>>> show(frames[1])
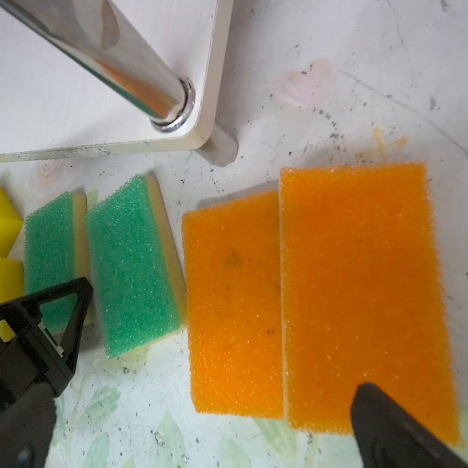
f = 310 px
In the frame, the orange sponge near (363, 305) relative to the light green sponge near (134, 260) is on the right.
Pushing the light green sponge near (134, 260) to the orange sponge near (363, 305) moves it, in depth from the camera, closer
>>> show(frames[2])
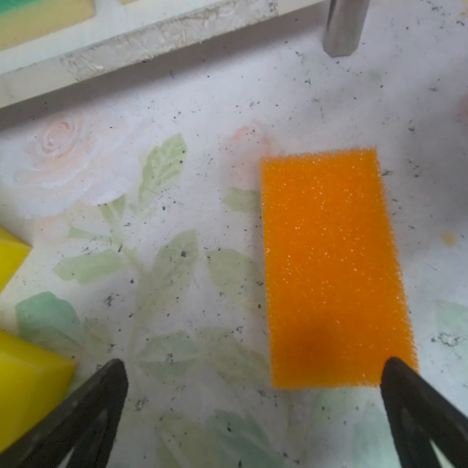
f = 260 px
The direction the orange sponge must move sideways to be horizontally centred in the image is left.
